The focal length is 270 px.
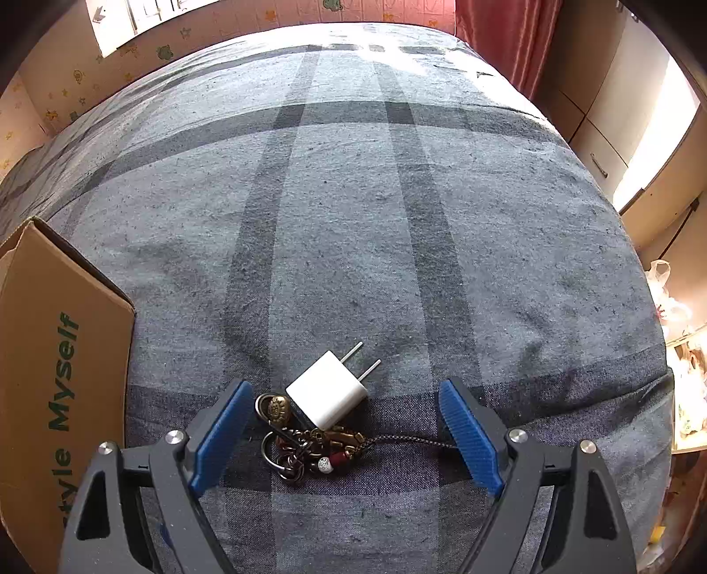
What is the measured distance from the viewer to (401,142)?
8.28 inches

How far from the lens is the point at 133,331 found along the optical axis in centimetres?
15.1

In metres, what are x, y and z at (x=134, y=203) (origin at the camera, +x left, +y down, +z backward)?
(0.221, -0.107, -0.200)

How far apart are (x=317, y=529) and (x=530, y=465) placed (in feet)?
0.37

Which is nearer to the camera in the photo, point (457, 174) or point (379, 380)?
point (379, 380)

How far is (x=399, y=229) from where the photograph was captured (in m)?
0.17

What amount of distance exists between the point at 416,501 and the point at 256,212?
210 millimetres

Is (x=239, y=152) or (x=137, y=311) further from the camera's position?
(x=239, y=152)

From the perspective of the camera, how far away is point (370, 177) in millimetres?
191

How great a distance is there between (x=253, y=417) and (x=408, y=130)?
0.887ft

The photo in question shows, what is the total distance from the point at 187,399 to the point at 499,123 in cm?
39.3

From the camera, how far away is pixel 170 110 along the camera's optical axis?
0.922 ft

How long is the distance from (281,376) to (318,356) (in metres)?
0.02

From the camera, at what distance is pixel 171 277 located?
165mm

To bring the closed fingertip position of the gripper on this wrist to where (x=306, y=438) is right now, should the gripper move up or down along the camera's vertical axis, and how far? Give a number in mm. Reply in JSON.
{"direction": "down", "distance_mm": 31}

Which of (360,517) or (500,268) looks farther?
(500,268)

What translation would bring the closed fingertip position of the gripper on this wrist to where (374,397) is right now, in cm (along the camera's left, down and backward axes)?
(-1.2, 1.0, -0.4)

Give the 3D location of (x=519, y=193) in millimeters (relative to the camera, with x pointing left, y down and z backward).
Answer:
(-145, -97, -183)

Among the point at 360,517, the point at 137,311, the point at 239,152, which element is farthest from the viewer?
the point at 239,152

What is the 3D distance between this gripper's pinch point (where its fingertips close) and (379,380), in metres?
0.02

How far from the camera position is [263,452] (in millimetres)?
125

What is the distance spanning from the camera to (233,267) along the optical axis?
16.4 cm

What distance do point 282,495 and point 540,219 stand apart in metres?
0.26

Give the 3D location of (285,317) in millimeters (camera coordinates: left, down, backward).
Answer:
(36, 6, -152)

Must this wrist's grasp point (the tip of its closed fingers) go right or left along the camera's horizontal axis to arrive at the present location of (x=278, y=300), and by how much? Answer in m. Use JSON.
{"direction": "left", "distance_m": 0.042}

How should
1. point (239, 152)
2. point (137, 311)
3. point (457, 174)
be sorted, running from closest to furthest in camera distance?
point (137, 311) → point (457, 174) → point (239, 152)

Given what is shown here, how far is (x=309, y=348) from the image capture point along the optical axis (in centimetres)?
14.5
